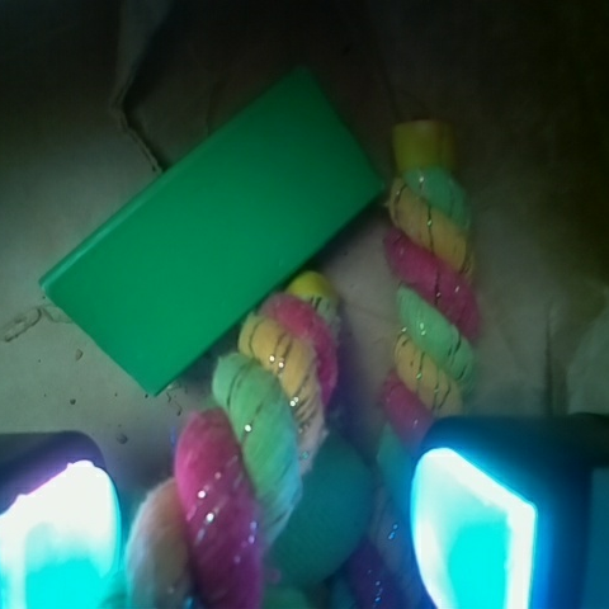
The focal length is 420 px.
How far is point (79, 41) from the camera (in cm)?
9.5
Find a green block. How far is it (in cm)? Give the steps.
Position in the image: (220, 229)
Edges: (94, 340), (342, 124)
Span in pixels = sqrt((342 - 94)^2 + (340 - 124)^2) = 329 px
Actual span ≈ 6.1 cm
Depth = focal length * actual span / span in pixels = 420 * 6.1 / 329 = 7.8 cm
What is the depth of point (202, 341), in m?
0.08
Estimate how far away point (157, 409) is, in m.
0.10
